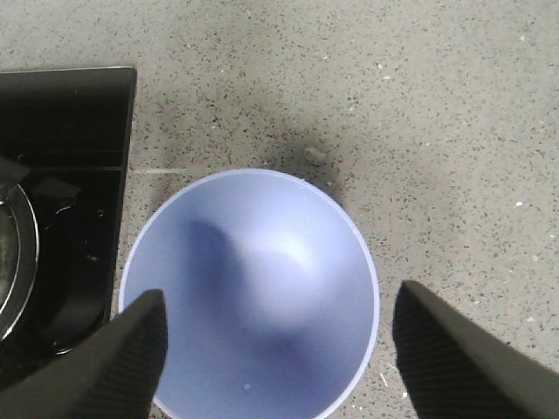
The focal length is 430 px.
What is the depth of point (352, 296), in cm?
26.1
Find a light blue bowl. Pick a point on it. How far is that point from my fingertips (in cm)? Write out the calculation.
Where the fingertips would meet: pixel (285, 316), depth ~ 11.7 cm
Light blue bowl: pixel (253, 297), depth ~ 30.3 cm
Ahead = object depth - fingertip depth = 30.3 - 11.7 = 18.6 cm
Right of the fingertips ~ -2.1 cm
Down from the fingertips ~ 3.7 cm
Straight-line distance = sqrt(ahead**2 + right**2 + down**2) = sqrt(18.6**2 + (-2.1)**2 + 3.7**2) = 19.1 cm
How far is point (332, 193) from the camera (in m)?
0.319
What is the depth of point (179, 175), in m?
0.341
